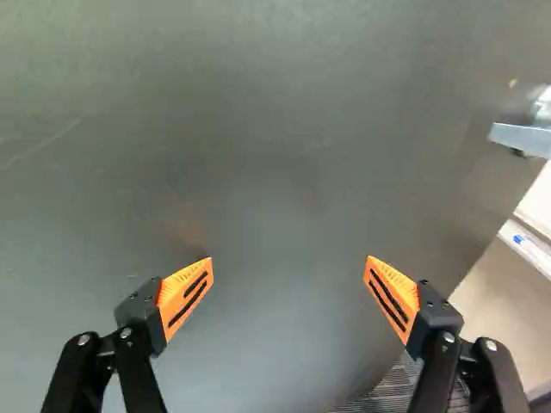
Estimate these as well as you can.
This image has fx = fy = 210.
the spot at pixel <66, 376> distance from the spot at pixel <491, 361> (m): 0.186
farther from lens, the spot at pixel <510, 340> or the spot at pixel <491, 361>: spot at pixel <510, 340>
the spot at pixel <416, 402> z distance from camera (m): 0.076
